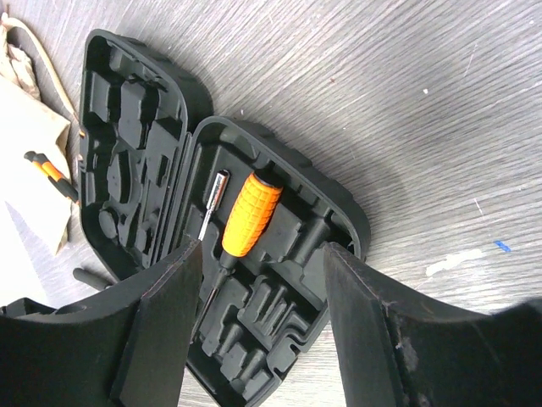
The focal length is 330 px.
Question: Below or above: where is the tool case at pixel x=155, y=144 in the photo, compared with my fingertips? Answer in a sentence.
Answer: In the photo, the tool case at pixel x=155, y=144 is above the fingertips.

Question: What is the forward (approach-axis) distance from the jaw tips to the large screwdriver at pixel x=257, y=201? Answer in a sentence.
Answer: The forward distance from the fingertips along the tool axis to the large screwdriver at pixel x=257, y=201 is 6.1 centimeters.

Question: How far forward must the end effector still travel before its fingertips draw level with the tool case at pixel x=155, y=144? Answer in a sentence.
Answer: Looking down the gripper's axis, the fingertips are behind the tool case by 13.4 centimeters.

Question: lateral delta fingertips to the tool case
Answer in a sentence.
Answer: With respect to the gripper tips, the lateral displacement of the tool case is 9.0 centimeters left.

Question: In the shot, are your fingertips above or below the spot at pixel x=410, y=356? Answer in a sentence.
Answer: In the shot, the fingertips are above the spot at pixel x=410, y=356.

